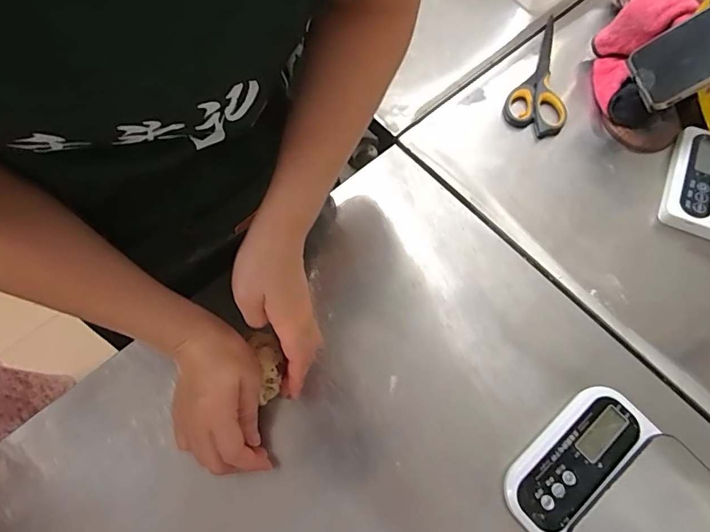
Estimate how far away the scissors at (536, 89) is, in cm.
56.5
